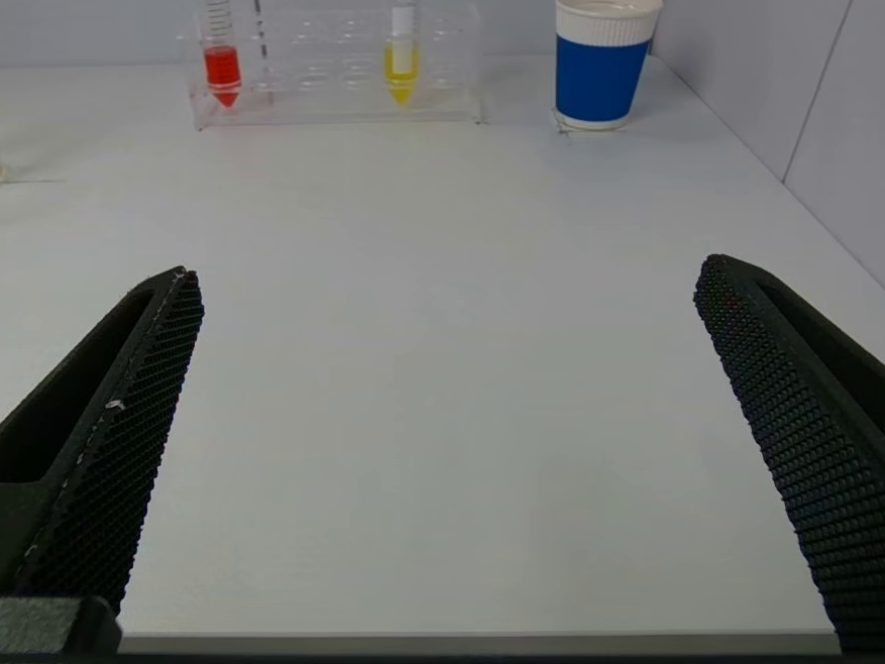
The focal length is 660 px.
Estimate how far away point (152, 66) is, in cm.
67.1
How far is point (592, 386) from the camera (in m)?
0.300
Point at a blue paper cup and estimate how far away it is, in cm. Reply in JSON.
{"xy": [606, 16], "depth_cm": 45.7}
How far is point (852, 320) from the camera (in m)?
0.334
